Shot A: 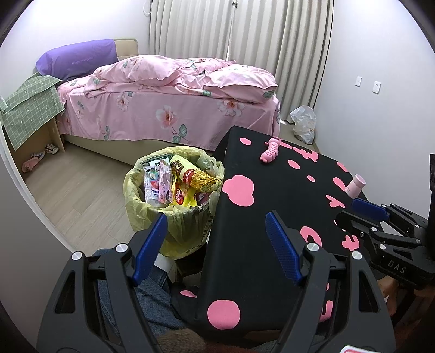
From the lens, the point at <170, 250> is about 12.9in away.
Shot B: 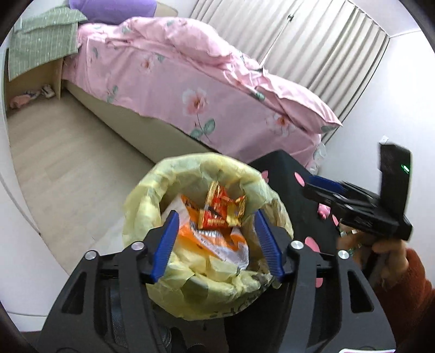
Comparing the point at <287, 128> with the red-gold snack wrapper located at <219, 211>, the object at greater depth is the point at <287, 128>.
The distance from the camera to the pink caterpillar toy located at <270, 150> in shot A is 17.4in.
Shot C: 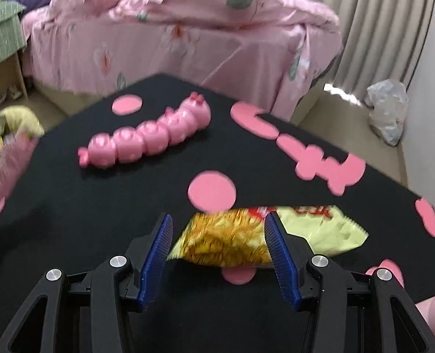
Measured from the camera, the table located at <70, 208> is 6.1in away.
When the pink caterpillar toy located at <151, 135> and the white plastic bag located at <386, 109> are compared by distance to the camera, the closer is the pink caterpillar toy.
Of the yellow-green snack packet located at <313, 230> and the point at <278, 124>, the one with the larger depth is the point at <278, 124>.
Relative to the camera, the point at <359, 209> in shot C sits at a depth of 8.5in.
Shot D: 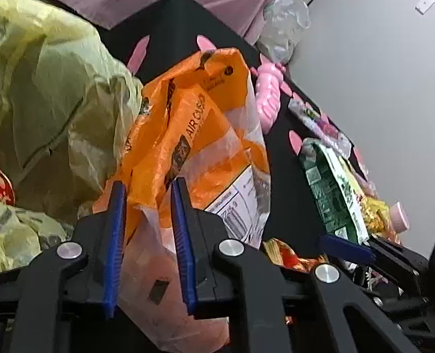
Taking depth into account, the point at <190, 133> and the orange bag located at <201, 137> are 0.4in apart.
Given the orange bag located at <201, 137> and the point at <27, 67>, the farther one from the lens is the point at <27, 67>.
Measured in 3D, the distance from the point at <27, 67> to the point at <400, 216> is 21.0in.
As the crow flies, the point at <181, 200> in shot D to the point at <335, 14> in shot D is 79.5in.
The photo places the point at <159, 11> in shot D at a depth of 14.7in.
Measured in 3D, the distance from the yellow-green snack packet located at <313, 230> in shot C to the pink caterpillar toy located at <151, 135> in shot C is 6.2in.
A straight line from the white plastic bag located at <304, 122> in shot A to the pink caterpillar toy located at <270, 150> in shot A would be 63.8in long.
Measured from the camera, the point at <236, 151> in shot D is 6.6in away.
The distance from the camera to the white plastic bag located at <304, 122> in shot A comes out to 66.5in.
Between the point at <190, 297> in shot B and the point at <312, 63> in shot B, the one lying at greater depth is the point at <312, 63> in shot B.
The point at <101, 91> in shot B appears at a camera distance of 28.7in.
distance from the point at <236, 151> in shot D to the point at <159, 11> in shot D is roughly 11.9in
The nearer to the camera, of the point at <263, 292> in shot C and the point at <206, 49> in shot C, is the point at <263, 292> in shot C.
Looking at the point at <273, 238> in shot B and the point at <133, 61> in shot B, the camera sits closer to the point at <273, 238> in shot B.
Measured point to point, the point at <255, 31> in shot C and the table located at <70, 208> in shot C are 15.5in apart.
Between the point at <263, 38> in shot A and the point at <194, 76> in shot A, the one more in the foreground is the point at <194, 76> in shot A.
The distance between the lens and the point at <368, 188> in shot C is 9.6in.
